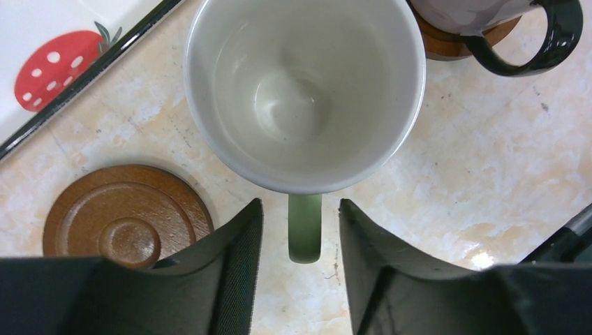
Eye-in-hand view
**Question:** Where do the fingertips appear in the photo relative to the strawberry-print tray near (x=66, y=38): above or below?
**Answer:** Below

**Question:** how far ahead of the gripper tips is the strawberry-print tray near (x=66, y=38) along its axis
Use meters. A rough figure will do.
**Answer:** Approximately 0.11 m

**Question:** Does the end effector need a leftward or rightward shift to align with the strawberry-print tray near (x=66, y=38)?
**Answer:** Left

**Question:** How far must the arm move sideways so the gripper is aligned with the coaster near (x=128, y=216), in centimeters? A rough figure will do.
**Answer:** 11 cm to the left

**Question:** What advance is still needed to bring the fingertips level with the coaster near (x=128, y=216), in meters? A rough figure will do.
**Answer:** Approximately 0.02 m

